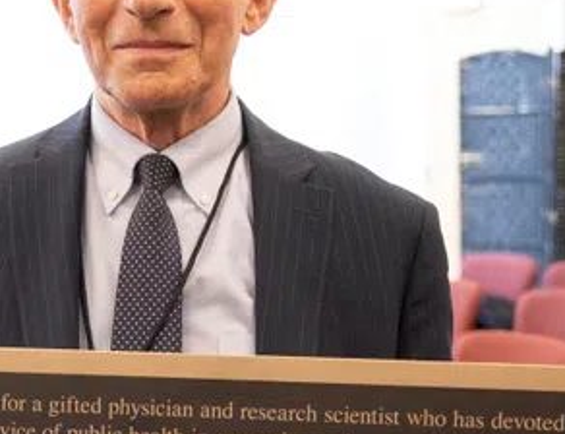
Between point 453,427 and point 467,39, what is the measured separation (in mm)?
8400

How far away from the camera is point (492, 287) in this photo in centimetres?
781

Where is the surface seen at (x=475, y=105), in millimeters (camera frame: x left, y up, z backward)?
(-1429, 822, -9032)

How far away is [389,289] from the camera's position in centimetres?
139

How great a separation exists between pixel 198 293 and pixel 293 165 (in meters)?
0.20

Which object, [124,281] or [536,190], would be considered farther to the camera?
[536,190]

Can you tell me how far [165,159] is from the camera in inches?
54.8

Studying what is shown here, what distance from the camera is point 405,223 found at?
1425mm

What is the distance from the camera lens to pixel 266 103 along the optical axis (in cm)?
867

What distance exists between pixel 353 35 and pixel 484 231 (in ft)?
5.98

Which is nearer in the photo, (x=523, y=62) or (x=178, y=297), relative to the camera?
(x=178, y=297)

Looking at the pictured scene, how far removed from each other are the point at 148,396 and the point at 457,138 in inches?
322

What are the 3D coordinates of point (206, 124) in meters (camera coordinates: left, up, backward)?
(0.09, 0.11, -1.42)

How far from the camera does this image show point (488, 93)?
8.92 metres

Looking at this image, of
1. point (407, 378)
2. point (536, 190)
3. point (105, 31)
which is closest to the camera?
point (407, 378)

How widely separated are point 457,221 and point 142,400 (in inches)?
325

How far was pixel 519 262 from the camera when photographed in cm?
773

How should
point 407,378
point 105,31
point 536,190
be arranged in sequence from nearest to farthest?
point 407,378 → point 105,31 → point 536,190

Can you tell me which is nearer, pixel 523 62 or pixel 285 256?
pixel 285 256

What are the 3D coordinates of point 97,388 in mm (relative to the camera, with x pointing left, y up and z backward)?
(178, -165, -1110)

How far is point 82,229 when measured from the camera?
1373mm

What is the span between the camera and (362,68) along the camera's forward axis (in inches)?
370

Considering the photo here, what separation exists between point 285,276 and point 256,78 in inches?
287
